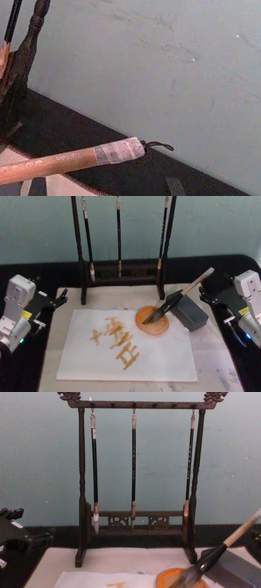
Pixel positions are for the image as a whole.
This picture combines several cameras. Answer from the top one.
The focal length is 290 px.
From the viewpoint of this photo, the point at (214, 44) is 414 millimeters away.
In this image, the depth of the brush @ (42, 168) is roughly 201 millimeters.
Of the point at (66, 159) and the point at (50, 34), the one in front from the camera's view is the point at (66, 159).
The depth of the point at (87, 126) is 450 millimeters.
